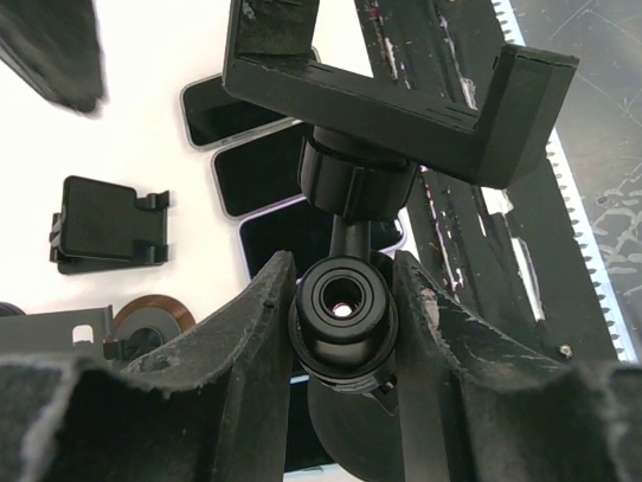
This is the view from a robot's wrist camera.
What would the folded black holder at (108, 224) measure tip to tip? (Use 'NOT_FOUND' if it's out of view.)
About 0.101 m.
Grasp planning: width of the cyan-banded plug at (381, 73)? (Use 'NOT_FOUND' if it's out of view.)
NOT_FOUND
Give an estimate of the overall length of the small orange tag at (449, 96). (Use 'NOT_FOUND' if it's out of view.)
NOT_FOUND
